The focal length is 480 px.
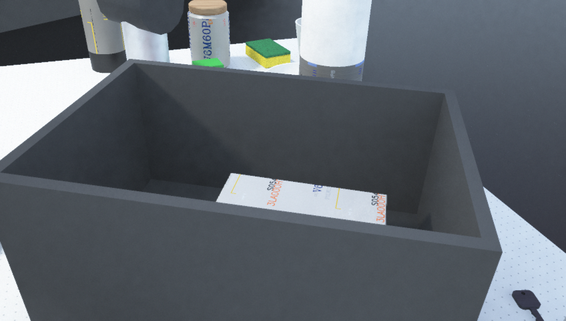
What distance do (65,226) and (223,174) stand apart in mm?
276

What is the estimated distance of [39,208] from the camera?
366 millimetres

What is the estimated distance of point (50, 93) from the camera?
0.879 meters

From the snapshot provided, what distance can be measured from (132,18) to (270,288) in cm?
57.0

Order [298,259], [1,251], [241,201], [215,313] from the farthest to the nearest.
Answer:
[1,251]
[241,201]
[215,313]
[298,259]

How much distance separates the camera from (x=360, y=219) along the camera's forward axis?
1.469 ft

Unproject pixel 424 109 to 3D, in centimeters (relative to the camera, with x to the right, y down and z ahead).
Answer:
(15.7, -5.7, 53.2)

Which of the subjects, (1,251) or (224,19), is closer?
(1,251)

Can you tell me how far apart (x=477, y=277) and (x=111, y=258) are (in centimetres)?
27.4

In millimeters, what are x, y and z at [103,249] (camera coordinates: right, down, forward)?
(-141, 70, 377)

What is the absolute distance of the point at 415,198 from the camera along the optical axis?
0.596 meters

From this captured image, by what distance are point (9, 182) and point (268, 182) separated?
0.765ft

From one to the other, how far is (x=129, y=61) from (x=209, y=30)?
0.396m

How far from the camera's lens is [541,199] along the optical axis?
1912 millimetres

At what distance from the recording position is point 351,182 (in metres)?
0.600

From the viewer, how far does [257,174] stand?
620 mm

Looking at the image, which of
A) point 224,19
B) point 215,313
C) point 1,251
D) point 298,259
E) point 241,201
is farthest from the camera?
point 224,19

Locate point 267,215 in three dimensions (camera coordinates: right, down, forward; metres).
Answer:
(-0.011, 0.038, 0.335)

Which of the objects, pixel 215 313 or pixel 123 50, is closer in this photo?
pixel 215 313

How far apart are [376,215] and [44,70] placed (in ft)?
2.647

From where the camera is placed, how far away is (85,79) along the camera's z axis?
36.90 inches

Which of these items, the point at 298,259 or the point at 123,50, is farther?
the point at 123,50

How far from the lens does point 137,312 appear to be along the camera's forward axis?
412mm
